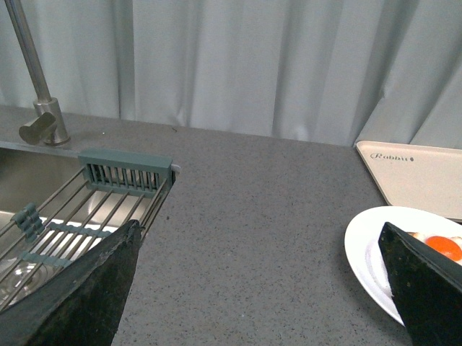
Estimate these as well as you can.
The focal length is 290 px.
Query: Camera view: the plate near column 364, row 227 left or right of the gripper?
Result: Right
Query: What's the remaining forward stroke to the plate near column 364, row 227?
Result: 24.9 cm
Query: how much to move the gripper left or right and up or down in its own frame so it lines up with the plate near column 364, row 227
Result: Right 18.7 cm; down 20.8 cm
